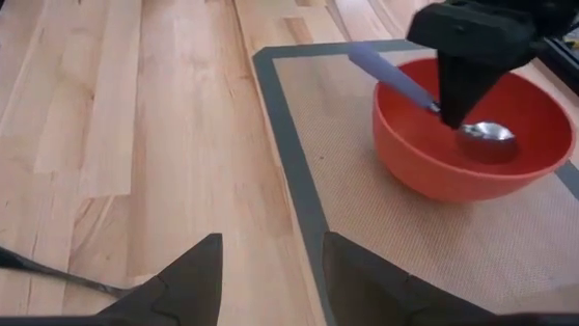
1. If only the left half of the picture were blacked out, would the bowl at pixel (x=423, y=157) be mostly blacked out too?
No.
2. Should the camera swing left or right to bring the bowl at pixel (x=423, y=157) toward the centre of the view?
Right.
